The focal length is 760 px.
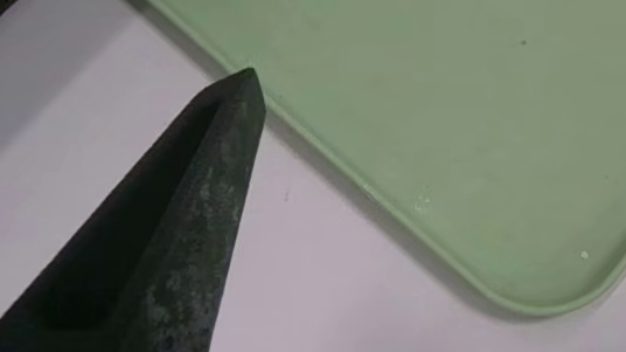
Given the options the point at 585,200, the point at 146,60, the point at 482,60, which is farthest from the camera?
the point at 146,60

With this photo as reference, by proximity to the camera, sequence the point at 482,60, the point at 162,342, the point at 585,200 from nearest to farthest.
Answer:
the point at 162,342, the point at 585,200, the point at 482,60

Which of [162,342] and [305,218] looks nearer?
[162,342]

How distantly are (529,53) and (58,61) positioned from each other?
0.202m

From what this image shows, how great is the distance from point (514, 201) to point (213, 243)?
199 millimetres

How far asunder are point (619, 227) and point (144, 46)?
0.699 ft

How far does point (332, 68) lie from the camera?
0.315m

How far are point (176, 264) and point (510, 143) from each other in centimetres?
21.7

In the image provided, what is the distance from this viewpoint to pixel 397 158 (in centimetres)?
29.9

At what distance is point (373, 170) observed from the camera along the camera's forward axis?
0.302 meters

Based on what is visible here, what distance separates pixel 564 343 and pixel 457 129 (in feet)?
0.300

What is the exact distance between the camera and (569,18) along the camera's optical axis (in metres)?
0.293

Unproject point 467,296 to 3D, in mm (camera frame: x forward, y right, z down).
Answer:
(282, 59, 45)

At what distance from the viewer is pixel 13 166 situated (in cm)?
34.5

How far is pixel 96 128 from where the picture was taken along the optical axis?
33.9cm

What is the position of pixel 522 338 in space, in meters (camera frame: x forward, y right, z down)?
(0.273, 0.077, 0.060)

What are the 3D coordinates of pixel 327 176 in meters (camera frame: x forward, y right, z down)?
(0.308, 0.007, 0.000)

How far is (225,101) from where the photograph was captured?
0.116 meters

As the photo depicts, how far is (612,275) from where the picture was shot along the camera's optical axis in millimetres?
260

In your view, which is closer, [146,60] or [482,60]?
[482,60]

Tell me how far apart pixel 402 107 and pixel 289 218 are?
0.062m

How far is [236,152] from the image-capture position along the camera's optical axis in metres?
0.116
